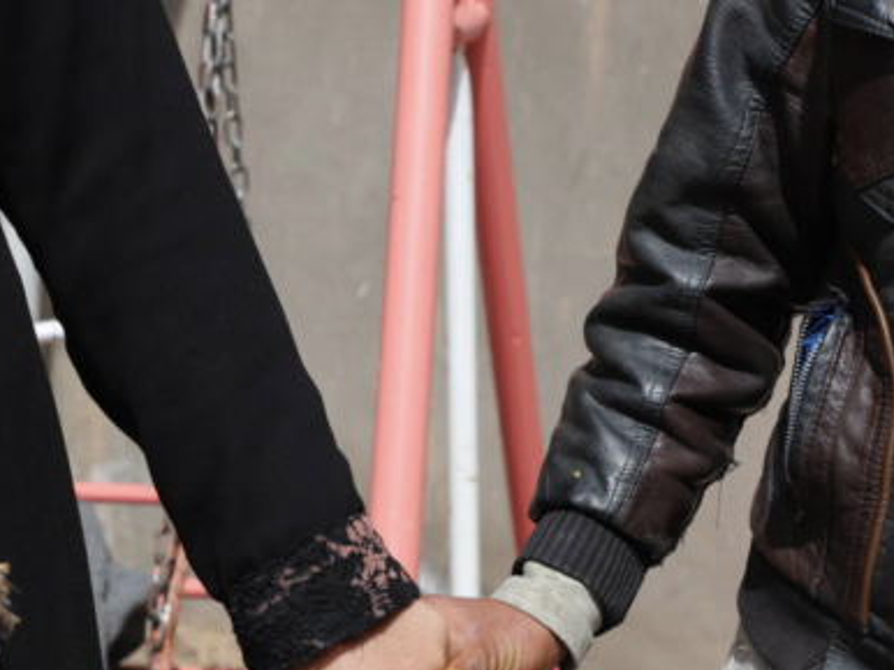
Please tell me whether the white shirt cuff @ (554, 608) or the lace sleeve cuff @ (318, 599) is farther from the camera.
[A] the lace sleeve cuff
[B] the white shirt cuff

B

Compute the real length of the jacket pocket @ (832, 450).
[A] 0.2 meters
[B] 0.7 meters
[C] 1.3 meters
[D] 0.3 meters

A

